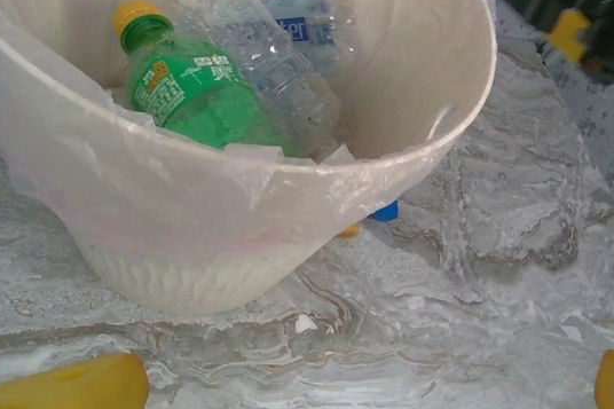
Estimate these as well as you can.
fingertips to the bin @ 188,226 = 10 centimeters.
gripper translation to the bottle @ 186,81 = Left: 9 centimeters; up: 3 centimeters; forward: 16 centimeters.
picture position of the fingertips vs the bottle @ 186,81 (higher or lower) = Lower.
